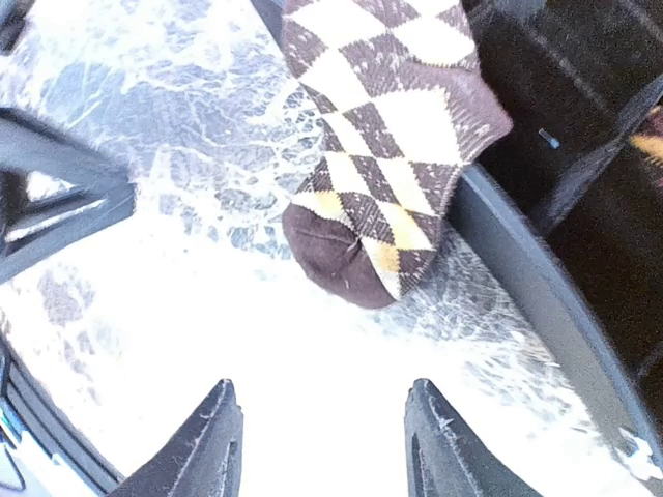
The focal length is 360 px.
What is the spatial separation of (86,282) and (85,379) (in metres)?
0.081

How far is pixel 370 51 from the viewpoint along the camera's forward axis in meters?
0.109

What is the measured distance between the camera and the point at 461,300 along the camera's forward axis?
0.177 meters

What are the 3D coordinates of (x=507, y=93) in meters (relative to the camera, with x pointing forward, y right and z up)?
(0.167, 0.103, 0.085)

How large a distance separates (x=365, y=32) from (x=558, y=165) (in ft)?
0.430

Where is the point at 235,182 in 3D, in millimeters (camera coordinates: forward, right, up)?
(207, -52, 38)

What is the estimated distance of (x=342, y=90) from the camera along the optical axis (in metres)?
0.122

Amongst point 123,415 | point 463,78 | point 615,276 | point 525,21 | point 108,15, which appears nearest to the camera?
point 463,78

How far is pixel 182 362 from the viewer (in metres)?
0.209

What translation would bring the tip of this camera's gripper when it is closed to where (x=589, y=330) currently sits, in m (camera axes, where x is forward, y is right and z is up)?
(0.002, 0.092, 0.023)

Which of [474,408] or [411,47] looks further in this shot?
[474,408]

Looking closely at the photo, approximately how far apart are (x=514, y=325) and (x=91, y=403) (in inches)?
12.17

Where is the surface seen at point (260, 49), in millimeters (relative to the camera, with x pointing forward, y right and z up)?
(209, -41, 131)

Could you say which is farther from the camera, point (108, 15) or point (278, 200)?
point (108, 15)

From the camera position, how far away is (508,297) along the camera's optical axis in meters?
0.171

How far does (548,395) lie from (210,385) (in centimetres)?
20.4

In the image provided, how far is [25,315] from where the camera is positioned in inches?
9.84

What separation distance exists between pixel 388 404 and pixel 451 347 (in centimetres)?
4.7

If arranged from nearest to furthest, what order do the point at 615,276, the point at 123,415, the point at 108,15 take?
the point at 615,276
the point at 123,415
the point at 108,15

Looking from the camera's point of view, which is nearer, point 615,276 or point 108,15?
point 615,276

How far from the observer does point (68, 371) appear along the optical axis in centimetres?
23.4

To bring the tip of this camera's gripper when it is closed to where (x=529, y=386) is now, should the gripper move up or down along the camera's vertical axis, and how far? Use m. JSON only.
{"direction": "down", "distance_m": 0.027}

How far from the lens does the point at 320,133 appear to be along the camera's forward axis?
197mm

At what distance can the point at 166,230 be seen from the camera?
0.216m

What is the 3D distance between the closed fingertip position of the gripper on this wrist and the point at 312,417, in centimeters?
10.8

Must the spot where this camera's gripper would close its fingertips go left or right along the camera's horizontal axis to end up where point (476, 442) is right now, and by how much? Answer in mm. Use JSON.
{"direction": "right", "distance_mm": 31}

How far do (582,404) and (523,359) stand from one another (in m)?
0.055
